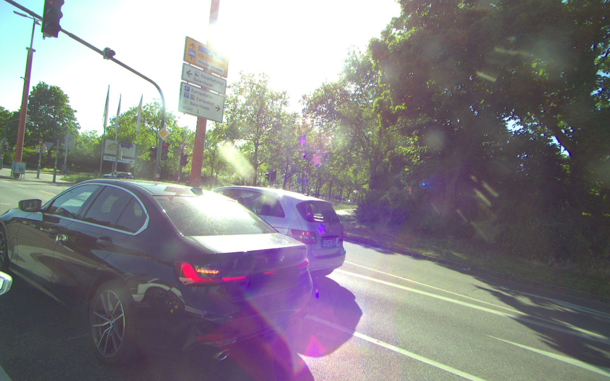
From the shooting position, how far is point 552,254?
1057 centimetres

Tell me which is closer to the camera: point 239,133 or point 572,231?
point 572,231

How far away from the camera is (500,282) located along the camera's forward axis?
8637mm

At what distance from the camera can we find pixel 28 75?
83.0 ft

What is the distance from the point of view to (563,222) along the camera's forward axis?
1146cm

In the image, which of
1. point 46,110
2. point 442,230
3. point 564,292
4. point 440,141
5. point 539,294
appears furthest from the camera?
point 46,110

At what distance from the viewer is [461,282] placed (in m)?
7.81

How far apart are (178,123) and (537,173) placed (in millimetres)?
37384

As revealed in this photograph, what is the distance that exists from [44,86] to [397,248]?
2629 inches

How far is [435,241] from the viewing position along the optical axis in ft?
43.1

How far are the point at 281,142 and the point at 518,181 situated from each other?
27115mm

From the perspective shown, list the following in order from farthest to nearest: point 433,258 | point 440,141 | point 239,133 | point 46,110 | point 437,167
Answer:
point 46,110
point 239,133
point 437,167
point 440,141
point 433,258

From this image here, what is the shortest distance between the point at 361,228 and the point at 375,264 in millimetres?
7743

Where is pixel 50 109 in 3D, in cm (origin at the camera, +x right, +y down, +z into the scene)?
(-4356, -1473, 5344)

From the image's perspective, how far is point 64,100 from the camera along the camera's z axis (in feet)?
180

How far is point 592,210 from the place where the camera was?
13.8 m

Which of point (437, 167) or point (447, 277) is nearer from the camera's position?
point (447, 277)

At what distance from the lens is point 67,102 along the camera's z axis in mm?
56559

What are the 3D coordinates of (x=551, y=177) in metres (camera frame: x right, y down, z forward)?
(10.72, -0.90, 13.70)

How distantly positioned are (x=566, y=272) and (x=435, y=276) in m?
5.21

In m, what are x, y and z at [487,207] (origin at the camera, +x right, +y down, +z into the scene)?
(7.74, 0.36, 13.40)

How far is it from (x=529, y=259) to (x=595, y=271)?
5.58 ft

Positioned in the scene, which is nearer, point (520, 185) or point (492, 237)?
point (492, 237)
